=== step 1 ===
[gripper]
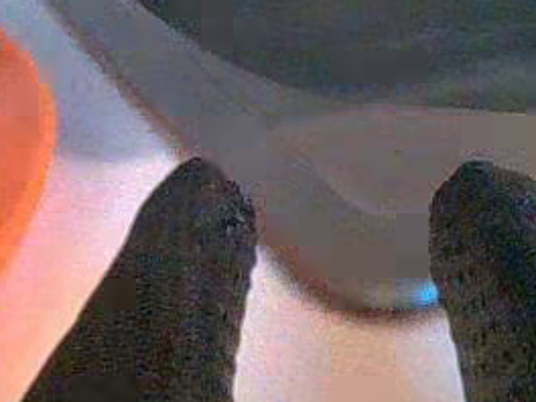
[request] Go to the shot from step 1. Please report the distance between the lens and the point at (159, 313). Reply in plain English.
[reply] 2.9 inches from the camera.
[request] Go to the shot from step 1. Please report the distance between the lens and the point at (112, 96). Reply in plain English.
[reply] It's roughly 9.8 inches from the lens.
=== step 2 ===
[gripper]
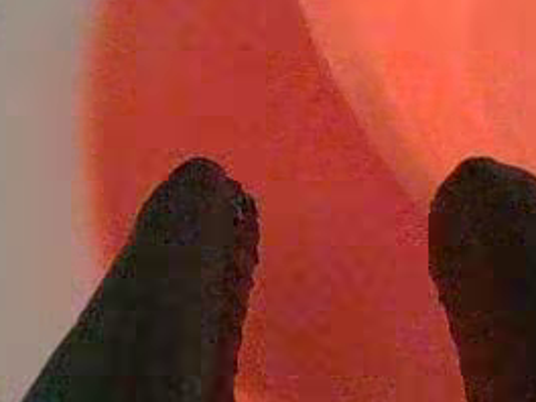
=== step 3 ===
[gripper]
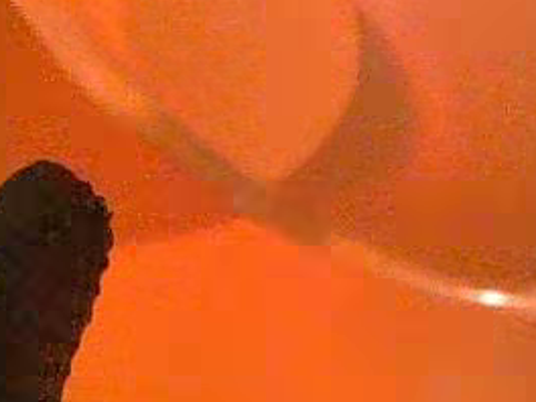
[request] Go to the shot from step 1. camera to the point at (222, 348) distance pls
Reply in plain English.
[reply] Approximately 3.0 inches.
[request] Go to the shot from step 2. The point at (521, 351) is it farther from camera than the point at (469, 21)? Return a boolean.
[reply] False
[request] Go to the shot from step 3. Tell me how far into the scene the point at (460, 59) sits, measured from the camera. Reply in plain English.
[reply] Estimated at 9.1 inches.
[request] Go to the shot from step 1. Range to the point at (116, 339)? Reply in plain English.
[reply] About 2.8 inches from the camera.
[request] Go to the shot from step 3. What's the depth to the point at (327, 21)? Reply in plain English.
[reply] Maybe 9.1 inches.
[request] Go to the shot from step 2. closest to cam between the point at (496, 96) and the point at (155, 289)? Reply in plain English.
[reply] The point at (155, 289) is in front.
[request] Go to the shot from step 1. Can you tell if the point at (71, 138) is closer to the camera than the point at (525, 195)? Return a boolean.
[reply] False
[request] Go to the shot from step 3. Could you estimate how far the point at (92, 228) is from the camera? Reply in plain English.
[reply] About 3.9 inches.
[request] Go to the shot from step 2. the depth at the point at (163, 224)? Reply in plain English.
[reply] The camera is 3.3 inches from the point at (163, 224).
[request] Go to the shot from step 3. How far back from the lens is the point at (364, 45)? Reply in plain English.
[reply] Roughly 9.2 inches from the viewpoint.
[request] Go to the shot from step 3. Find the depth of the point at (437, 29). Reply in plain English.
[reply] 9.2 inches or so.
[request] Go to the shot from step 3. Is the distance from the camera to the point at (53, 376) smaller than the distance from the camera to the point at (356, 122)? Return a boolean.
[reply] True
